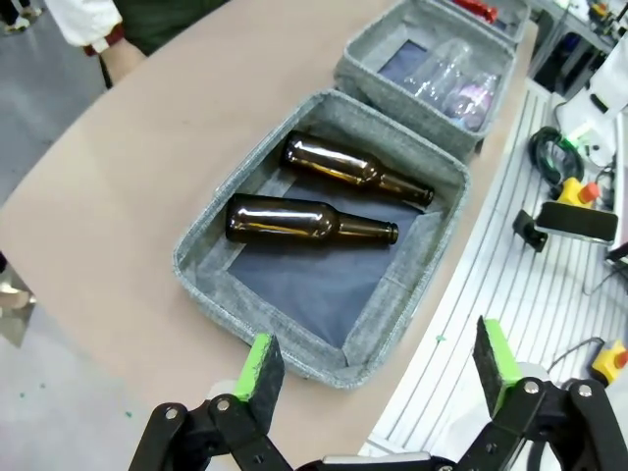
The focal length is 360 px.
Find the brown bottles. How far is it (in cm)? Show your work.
Position in the image: (309, 221)
Endpoints: (312, 201), (312, 240)
Apparent size = 240 − 201 = 39 px
Actual size ≈ 4.2 cm
Distance = focal length × actual size ÷ apparent size = 360 × 4.2 ÷ 39 = 38.8 cm
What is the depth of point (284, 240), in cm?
38.2
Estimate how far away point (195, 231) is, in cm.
33.8
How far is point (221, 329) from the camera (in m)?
0.377
